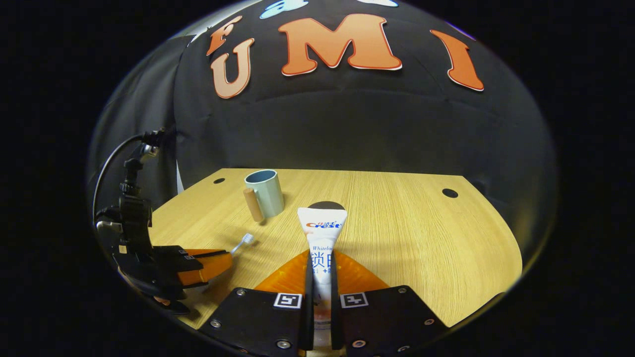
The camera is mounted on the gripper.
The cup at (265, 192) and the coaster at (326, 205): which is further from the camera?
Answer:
coaster
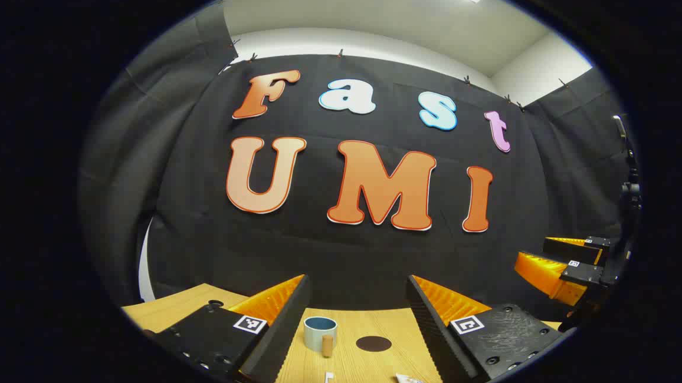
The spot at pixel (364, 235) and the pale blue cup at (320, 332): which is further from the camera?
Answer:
spot at pixel (364, 235)
